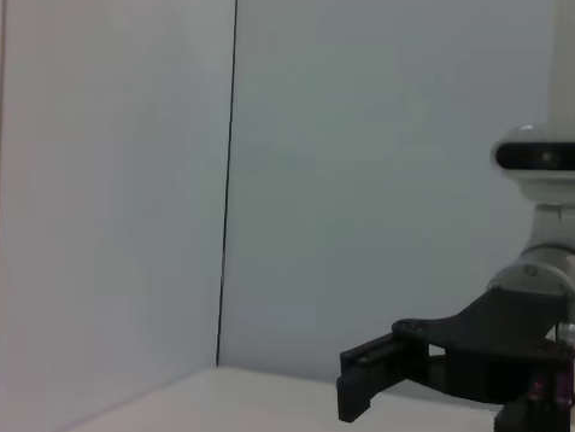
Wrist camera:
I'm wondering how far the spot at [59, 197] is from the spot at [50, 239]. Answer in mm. I'd say 37 millimetres.
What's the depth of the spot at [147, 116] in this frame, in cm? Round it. The camera is 76 centimetres from the spot at [147, 116].
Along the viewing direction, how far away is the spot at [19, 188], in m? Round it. Looks like 0.60 metres.
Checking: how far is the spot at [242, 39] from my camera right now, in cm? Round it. About 92 centimetres from the camera.
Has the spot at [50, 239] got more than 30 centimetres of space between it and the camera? yep
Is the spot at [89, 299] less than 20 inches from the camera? nope
